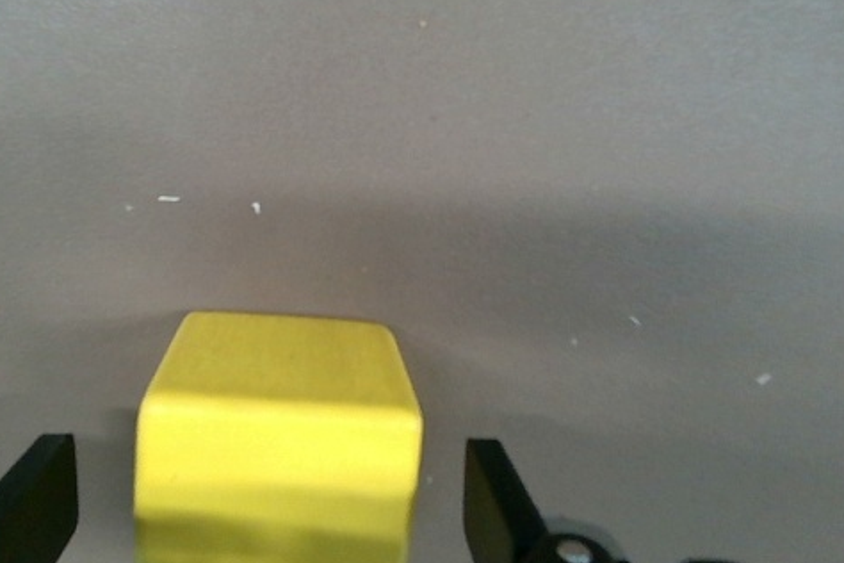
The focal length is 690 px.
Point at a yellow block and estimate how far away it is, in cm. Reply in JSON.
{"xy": [280, 423], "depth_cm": 12.1}
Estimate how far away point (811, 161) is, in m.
0.16
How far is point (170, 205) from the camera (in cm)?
16.3
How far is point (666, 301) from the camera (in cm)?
16.9
